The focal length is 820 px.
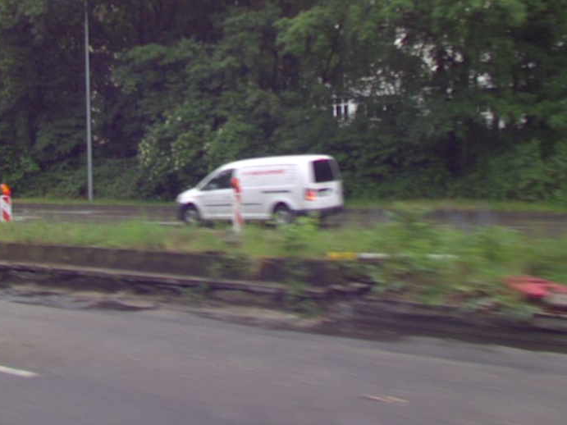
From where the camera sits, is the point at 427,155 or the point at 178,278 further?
the point at 427,155

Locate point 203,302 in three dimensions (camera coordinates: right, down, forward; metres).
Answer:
(-1.03, 1.10, 10.35)

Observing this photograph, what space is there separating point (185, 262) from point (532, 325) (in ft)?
14.8

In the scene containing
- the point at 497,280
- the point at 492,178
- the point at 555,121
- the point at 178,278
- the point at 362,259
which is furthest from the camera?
the point at 492,178

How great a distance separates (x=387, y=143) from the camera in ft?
103

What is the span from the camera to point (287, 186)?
20857 mm

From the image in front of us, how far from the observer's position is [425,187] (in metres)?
31.0

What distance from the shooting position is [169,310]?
33.7ft

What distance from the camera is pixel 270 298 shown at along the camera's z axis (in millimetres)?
9930

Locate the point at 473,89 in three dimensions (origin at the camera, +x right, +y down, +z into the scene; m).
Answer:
(6.20, -4.06, 28.78)

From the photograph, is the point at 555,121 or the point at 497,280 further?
the point at 555,121

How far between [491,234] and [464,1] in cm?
1663

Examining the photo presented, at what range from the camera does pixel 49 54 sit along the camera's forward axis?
139 ft

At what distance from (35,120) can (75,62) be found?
4.11 metres

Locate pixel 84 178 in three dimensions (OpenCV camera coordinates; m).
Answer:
(-10.45, -1.74, 42.02)

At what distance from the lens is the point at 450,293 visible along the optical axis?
29.4 feet

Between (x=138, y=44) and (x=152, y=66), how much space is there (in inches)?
112

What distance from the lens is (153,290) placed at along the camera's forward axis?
1097cm

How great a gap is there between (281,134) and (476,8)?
11361 mm

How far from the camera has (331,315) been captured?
9.54m

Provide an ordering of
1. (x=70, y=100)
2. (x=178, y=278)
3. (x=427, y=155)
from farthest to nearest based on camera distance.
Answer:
(x=70, y=100) → (x=427, y=155) → (x=178, y=278)

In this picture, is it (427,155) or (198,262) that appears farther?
(427,155)

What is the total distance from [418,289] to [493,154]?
869 inches
